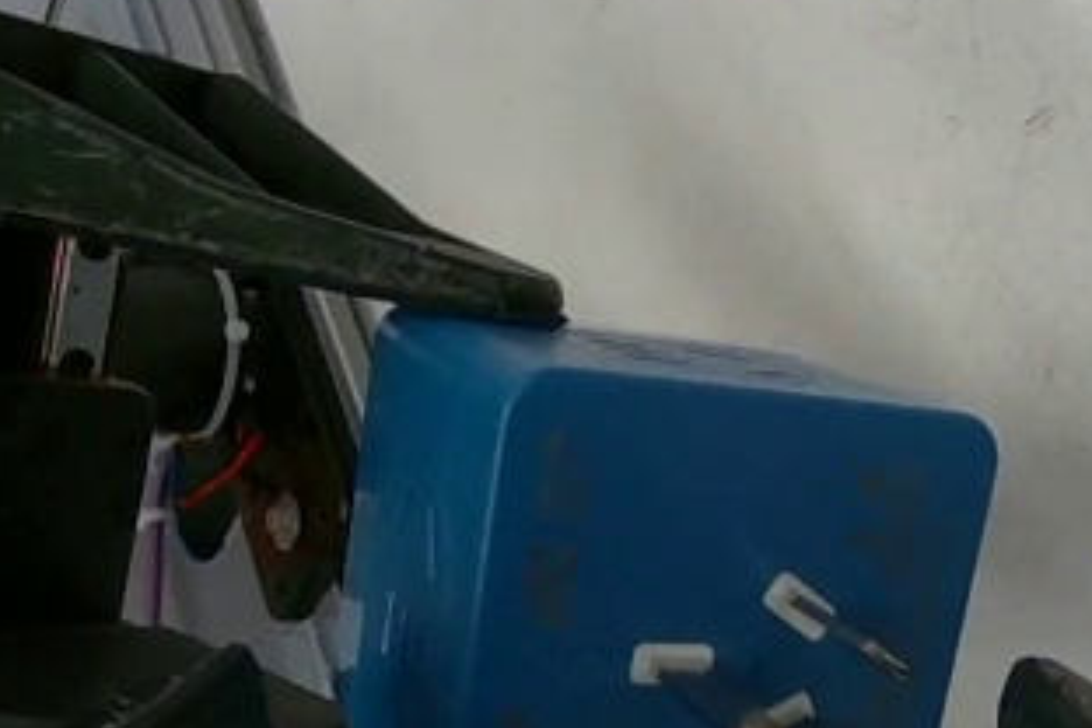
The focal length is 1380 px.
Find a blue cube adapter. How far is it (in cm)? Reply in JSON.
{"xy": [656, 593], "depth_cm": 14.2}
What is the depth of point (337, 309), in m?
0.462
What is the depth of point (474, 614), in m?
0.136
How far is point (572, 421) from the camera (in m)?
0.134
